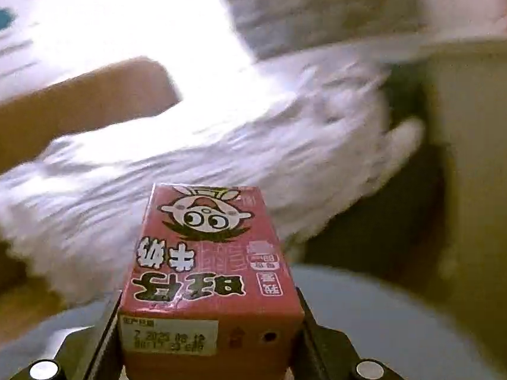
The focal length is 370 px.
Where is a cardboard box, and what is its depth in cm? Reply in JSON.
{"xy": [210, 307], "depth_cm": 9.7}
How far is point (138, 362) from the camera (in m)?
0.100
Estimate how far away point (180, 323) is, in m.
0.095
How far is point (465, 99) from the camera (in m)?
0.481
